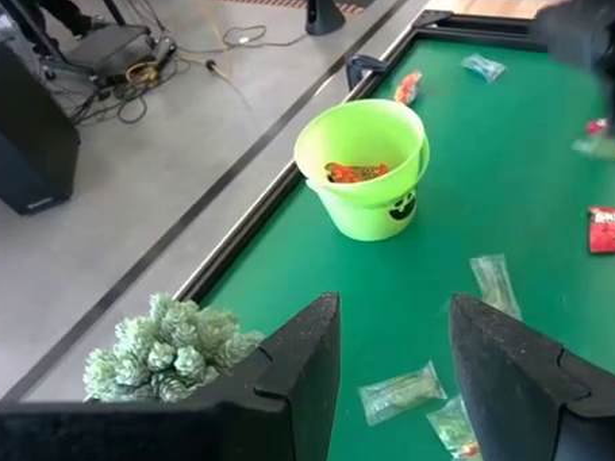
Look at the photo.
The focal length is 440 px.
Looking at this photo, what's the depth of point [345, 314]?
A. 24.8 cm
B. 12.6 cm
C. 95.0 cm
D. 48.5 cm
D

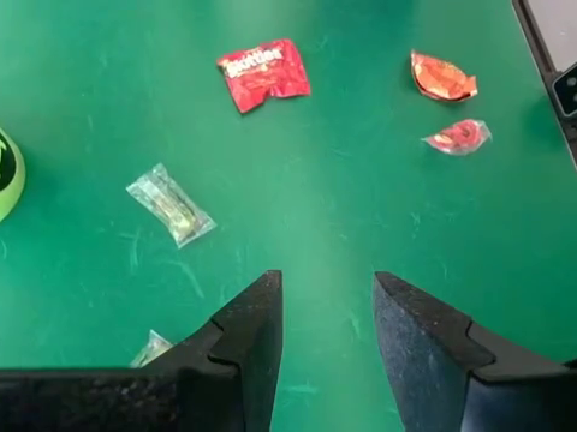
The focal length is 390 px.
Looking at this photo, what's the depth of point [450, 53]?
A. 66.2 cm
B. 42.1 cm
B

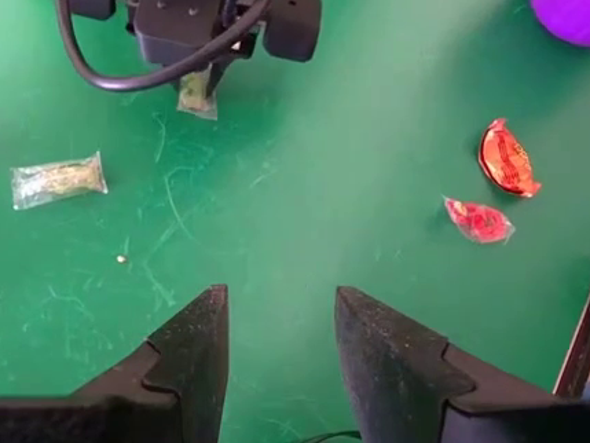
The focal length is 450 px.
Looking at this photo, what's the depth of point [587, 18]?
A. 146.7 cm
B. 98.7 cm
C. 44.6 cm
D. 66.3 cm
C

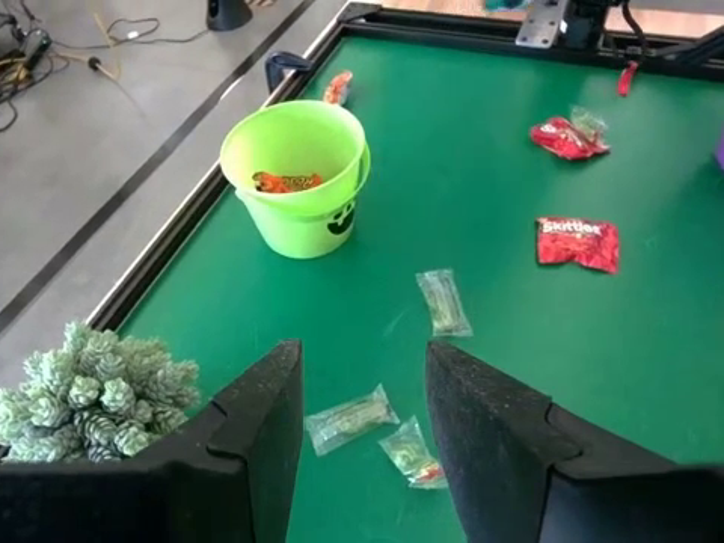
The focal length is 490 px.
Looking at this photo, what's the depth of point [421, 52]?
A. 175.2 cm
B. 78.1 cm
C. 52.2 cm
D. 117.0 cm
B

